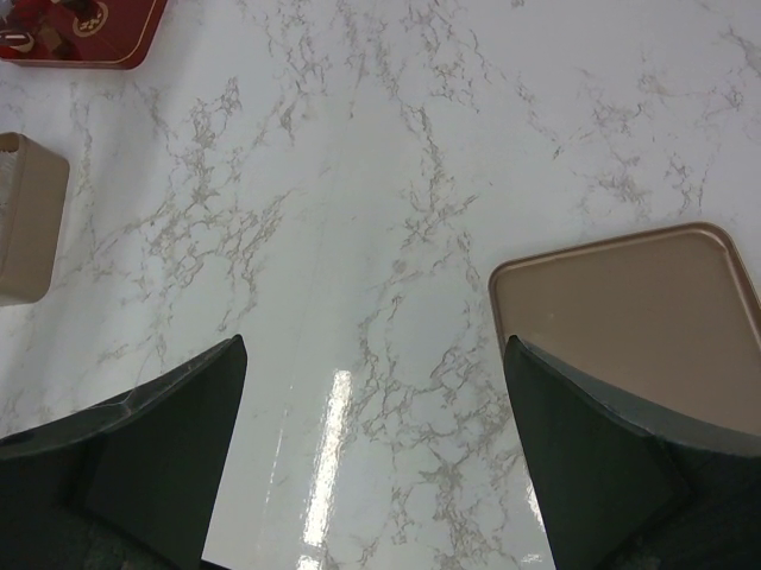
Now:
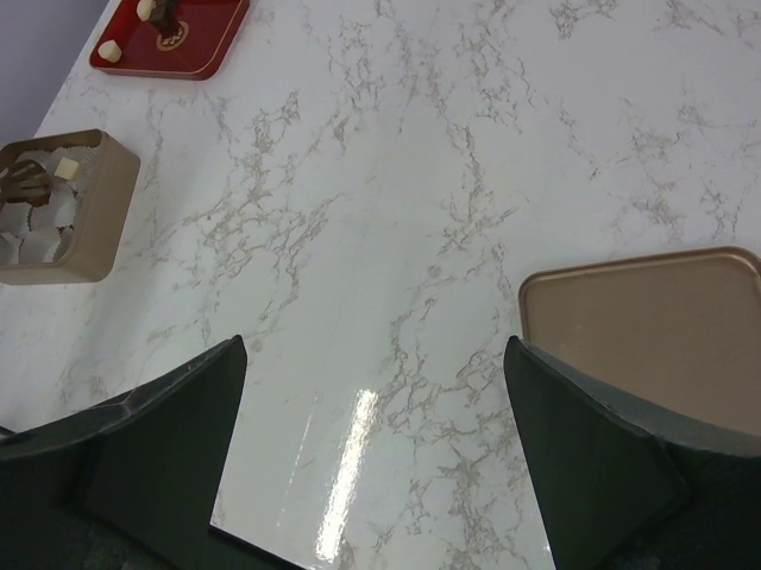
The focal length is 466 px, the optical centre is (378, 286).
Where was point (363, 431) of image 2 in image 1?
[338, 442]
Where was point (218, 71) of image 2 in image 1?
[146, 59]
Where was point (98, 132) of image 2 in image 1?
[14, 135]
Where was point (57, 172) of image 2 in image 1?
out of view
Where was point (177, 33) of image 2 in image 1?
[96, 16]
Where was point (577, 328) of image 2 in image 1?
[550, 316]
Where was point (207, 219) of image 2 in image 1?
[150, 224]
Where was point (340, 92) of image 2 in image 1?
[283, 75]
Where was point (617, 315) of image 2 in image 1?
[590, 300]
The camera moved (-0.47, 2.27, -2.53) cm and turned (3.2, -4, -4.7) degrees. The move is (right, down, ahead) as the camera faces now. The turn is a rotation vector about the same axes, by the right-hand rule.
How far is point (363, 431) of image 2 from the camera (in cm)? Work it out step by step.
Same point in image 1: (338, 442)
Lens distortion: small
Without the rotation = (338, 442) rotated by (-3.2, 4, 4.7) degrees = (356, 468)
Shift in y = 468 − 431 = 37 px
Pixels from centre = 468 − 286 = 182 px
Depth = (focal length × move down − pixels from centre × move ahead) ÷ shift = (466 × 2.27 − 182 × (-2.53)) ÷ 37 = (1057.82 − (-460.46)) ÷ 37 = 1518.28 ÷ 37 = 41.0 cm
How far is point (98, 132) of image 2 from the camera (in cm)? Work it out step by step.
Same point in image 1: (14, 135)
Lens distortion: small
Without the rotation = (14, 135) rotated by (-3.2, 4, 4.7) degrees = (81, 144)
Shift in x = 81 − 98 = -17 px
Pixels from centre = 81 − 378 = -297 px
Depth = (focal length × move right − pixels from centre × move ahead) ÷ shift = (466 × (-0.47) − (-297) × (-2.53)) ÷ (-17) = (-219.02 − 751.41) ÷ (-17) = -970.43 ÷ (-17) = 57.1 cm
